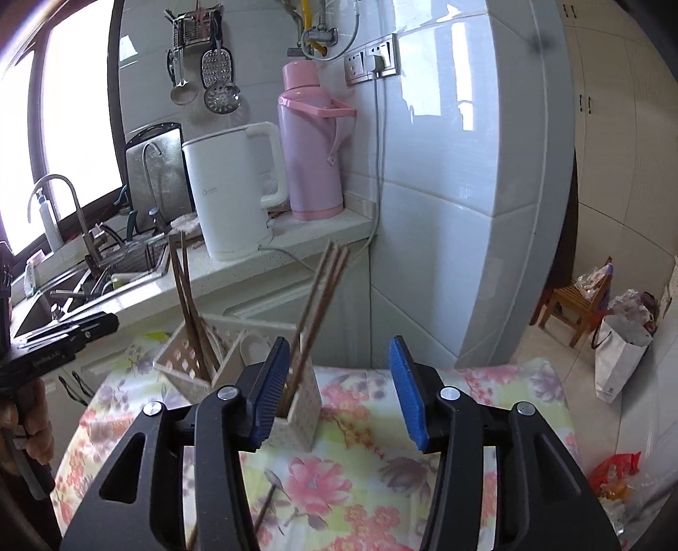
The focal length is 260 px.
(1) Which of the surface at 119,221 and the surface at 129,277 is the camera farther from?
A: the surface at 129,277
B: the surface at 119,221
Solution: B
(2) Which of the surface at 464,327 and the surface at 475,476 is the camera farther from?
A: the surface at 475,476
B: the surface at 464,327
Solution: B
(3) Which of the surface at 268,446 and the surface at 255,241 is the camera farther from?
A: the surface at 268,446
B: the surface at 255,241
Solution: B
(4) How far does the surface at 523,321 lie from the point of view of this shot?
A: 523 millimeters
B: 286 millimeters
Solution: A
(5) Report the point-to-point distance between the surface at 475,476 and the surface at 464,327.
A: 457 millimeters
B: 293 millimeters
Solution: A
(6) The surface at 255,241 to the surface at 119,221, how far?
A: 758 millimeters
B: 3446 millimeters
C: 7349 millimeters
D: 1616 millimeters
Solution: A
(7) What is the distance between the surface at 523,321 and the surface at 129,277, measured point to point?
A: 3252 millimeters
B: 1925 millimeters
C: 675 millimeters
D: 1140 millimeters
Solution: D
